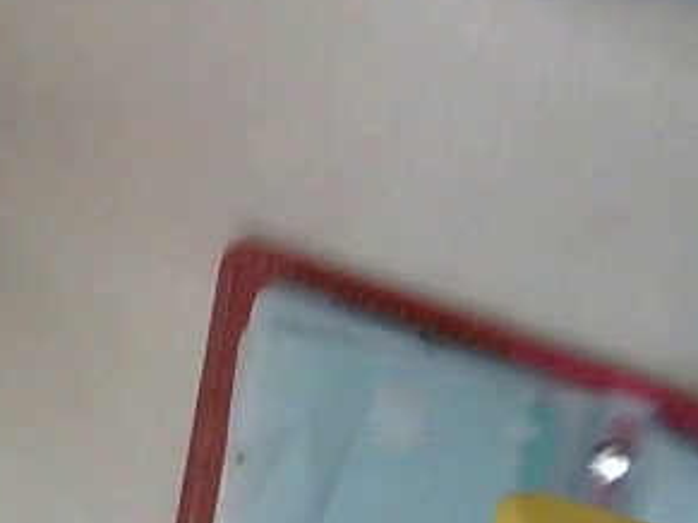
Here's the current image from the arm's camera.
Give me the depth of the surface at x=241, y=301. Answer in millimetres. Reply in plain English.
It's about 196 mm away.
Let me know whether the surface at x=104, y=310 is farther from the camera than 420 mm. Write 1 for yes and 0 for no.
0
Depth estimate for the surface at x=488, y=339, please. Answer in millimetres. Reply in plain English.
177 mm from the camera.
The surface at x=360, y=447 — depth? Answer in millimetres. Reply in plain English.
177 mm or so.
Tell me the distance between the camera and the surface at x=236, y=241. Answer in millimetres. Reply in plain English.
About 194 mm from the camera.
How far would I have to move to get from the surface at x=514, y=281 to the surface at x=360, y=447 in a straight line? Answer in millimetres. Reply in plain English.
Around 41 mm.
